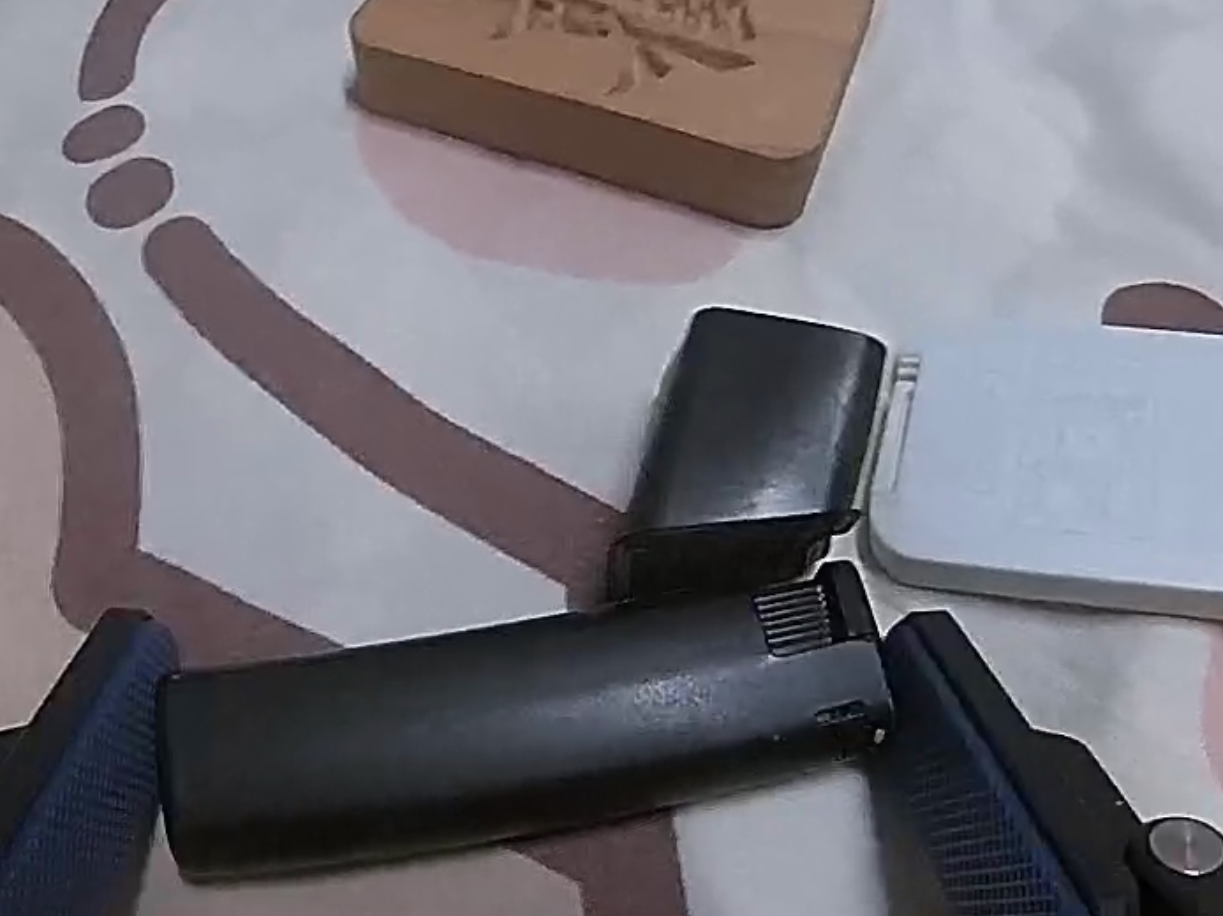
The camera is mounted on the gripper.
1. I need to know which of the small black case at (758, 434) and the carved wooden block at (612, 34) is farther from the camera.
Comparing how far the small black case at (758, 434) and the carved wooden block at (612, 34) are from the camera, the farther is the carved wooden block.
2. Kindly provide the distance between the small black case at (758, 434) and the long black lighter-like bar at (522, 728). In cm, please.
The distance from the small black case at (758, 434) to the long black lighter-like bar at (522, 728) is 3.8 cm.
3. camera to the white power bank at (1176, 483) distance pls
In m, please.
Relative to the camera, the white power bank at (1176, 483) sits at a depth of 0.112 m.
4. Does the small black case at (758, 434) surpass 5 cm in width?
no
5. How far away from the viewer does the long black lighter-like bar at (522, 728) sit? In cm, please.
The long black lighter-like bar at (522, 728) lies at roughly 10.1 cm from the camera.
